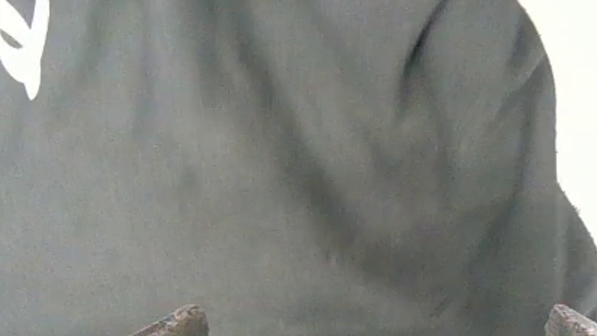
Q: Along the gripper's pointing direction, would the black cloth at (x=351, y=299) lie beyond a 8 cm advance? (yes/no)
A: No
